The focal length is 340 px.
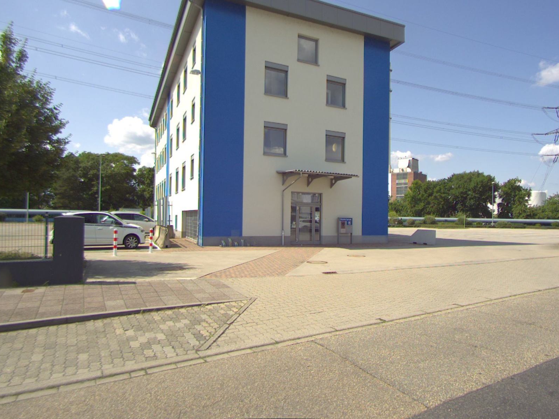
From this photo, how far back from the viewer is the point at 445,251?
48.0 feet

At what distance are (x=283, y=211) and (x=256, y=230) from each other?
1.79 metres

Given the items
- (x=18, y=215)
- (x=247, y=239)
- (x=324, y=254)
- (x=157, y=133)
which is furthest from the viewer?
(x=18, y=215)

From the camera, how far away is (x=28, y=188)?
31.0 feet

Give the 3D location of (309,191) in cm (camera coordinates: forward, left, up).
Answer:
(2119, -184, 104)

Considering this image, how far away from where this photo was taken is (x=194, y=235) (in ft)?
61.1

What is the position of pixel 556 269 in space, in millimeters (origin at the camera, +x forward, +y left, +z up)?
(10431, -8494, -1764)

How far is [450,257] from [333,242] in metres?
6.47

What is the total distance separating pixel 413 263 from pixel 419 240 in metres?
10.1

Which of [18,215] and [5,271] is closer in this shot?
[5,271]

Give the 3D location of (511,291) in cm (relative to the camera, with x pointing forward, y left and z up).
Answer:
(721, -490, -167)

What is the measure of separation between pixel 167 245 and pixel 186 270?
23.1ft

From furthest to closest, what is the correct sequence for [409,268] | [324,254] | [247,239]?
1. [247,239]
2. [324,254]
3. [409,268]

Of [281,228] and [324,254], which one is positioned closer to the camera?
[324,254]

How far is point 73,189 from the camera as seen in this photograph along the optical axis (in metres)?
80.3

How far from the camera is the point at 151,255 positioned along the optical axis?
11381mm

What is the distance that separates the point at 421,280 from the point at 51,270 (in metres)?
8.14

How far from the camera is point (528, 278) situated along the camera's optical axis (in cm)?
874

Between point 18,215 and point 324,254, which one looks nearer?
point 324,254

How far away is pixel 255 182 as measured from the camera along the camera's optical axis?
693 inches

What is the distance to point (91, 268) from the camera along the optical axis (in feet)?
27.4

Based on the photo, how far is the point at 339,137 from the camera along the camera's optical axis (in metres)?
20.3

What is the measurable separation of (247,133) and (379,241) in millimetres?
9400
